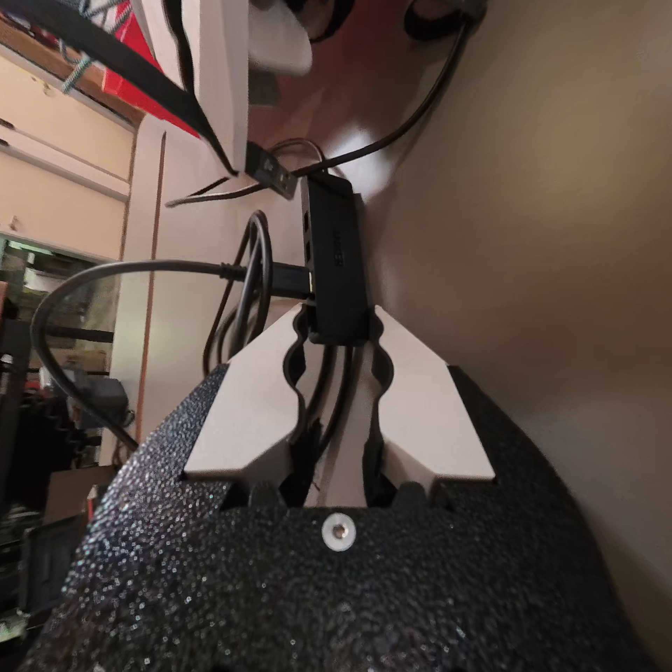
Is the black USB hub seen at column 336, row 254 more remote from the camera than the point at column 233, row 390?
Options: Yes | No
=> Yes
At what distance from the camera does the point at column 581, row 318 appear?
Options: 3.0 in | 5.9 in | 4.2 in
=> 4.2 in
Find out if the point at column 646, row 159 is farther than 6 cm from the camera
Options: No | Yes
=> Yes
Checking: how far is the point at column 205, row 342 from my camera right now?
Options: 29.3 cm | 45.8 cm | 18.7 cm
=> 29.3 cm
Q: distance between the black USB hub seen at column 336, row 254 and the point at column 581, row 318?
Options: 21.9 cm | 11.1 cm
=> 11.1 cm
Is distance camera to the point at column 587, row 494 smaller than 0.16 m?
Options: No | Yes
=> Yes
